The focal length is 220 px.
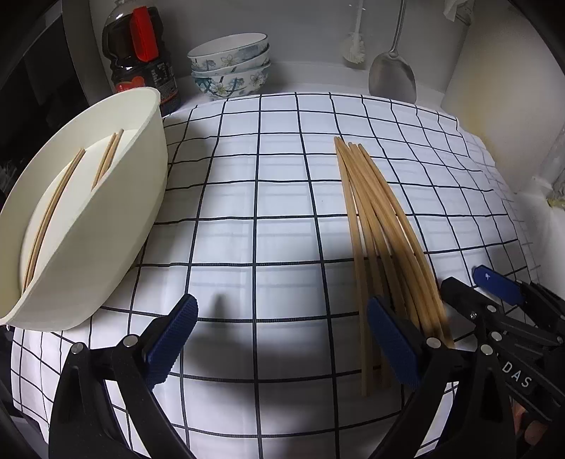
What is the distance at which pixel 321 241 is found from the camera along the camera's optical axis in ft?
0.527

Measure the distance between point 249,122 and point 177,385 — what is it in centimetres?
26.9

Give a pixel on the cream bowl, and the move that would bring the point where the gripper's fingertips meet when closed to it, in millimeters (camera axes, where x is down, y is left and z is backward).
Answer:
(116, 226), offset (-41, 101, 26)

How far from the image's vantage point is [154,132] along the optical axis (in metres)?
0.125

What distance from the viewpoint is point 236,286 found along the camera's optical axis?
0.464 feet

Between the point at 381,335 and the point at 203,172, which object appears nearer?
the point at 381,335

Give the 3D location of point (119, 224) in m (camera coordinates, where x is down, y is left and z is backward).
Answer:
(-0.007, 0.101, -0.107)

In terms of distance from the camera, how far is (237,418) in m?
0.095

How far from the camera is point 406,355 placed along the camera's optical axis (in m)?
0.065

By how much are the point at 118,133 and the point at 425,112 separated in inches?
17.91

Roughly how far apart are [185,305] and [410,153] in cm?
28.0

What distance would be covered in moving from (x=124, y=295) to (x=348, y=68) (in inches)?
18.53

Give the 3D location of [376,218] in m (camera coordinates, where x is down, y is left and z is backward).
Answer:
(-0.015, -0.077, -0.167)

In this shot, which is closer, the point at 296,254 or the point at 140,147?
the point at 140,147

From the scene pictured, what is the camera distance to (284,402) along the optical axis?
103 mm

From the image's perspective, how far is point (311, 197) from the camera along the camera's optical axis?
0.182 metres

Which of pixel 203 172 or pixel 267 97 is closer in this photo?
pixel 203 172

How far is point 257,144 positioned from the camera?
8.60 inches
